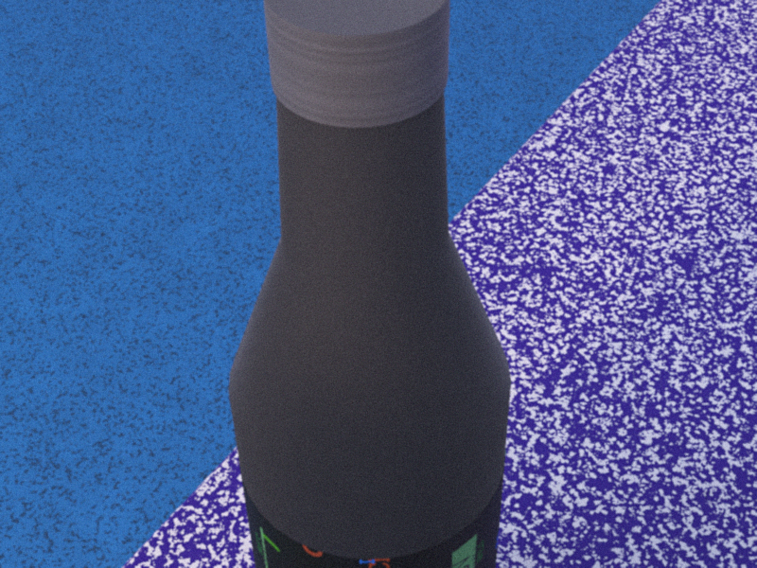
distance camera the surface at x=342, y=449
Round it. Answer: About 0.2 m from the camera.
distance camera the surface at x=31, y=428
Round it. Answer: About 1.7 m from the camera.
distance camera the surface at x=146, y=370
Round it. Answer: About 1.7 m from the camera.
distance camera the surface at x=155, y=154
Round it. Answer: About 2.1 m from the camera.
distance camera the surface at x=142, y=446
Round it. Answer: About 1.6 m from the camera.
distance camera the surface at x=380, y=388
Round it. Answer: About 0.2 m from the camera.
